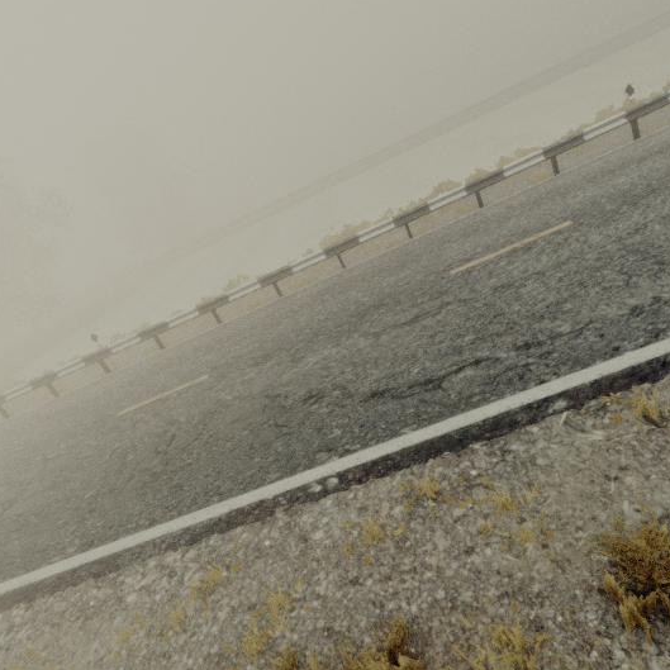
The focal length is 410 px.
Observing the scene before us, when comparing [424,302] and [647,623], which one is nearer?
[647,623]

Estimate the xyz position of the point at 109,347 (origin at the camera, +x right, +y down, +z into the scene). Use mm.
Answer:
(-6715, 350, 11798)

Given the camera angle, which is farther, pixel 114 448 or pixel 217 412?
pixel 114 448

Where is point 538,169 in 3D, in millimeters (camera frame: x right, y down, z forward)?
(6093, -5013, 12126)

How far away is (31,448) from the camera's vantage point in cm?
901

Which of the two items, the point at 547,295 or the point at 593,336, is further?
the point at 547,295

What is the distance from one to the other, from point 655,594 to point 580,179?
8.99 meters

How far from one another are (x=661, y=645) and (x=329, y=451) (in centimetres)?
307

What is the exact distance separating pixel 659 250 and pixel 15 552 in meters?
9.78

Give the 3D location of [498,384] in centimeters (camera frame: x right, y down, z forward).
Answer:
(181, 53, 466)

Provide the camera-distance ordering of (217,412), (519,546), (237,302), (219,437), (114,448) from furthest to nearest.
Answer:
(237,302), (114,448), (217,412), (219,437), (519,546)

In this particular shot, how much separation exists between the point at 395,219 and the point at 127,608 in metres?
9.34

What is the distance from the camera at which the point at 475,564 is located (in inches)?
131

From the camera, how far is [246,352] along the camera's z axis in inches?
334

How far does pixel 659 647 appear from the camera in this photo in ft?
8.32

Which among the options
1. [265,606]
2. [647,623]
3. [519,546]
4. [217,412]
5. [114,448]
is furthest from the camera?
[114,448]

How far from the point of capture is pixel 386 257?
33.6ft

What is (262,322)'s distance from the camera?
989 cm

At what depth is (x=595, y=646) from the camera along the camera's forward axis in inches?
104
